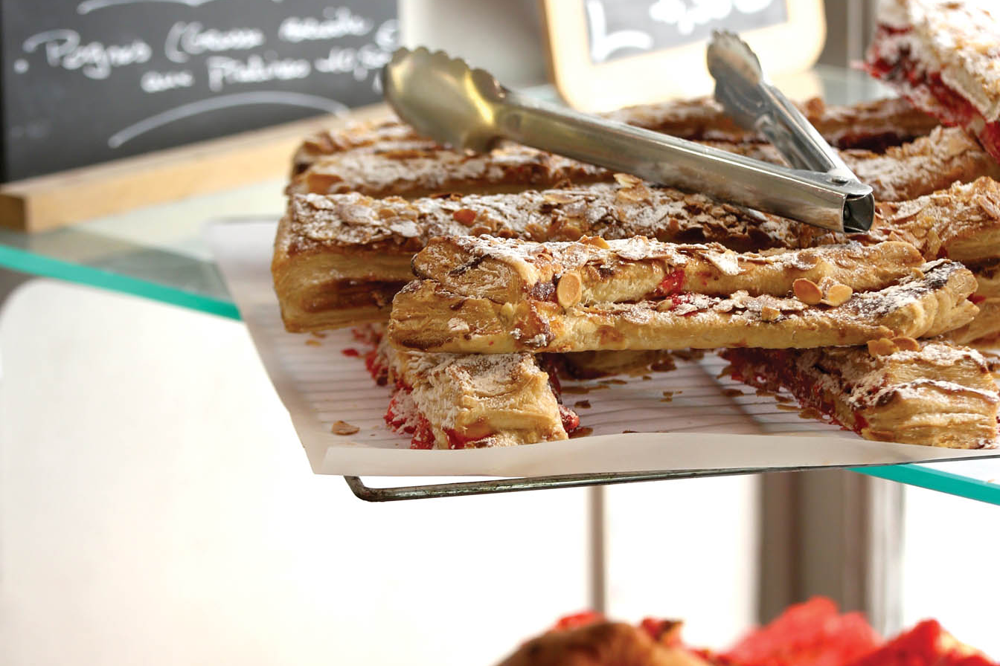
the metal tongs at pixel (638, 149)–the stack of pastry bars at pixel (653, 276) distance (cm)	8.8
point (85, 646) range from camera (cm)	149.1
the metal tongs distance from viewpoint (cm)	104.2
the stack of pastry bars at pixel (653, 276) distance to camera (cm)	97.1
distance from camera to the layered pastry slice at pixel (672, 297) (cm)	96.8
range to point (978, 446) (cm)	93.1
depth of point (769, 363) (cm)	99.6
